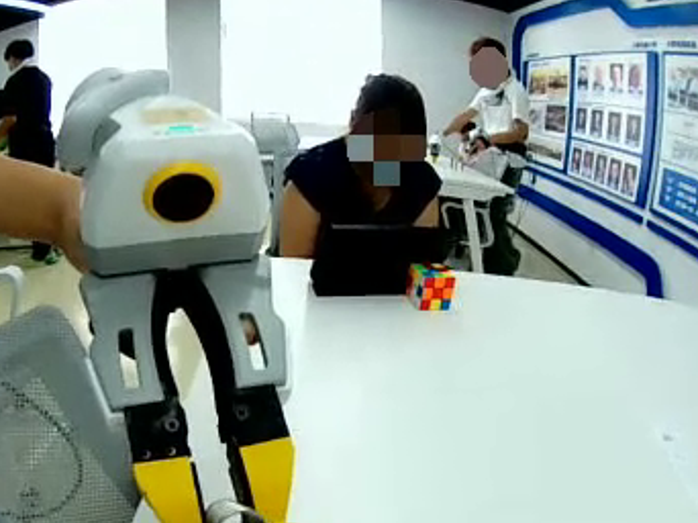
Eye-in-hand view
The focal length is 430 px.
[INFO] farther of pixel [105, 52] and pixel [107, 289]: Pixel [105, 52]
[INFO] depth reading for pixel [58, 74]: 12.8 ft
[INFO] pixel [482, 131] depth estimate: 8.6 ft
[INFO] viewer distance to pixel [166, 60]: 13.3 ft
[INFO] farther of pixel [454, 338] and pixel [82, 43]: Pixel [82, 43]
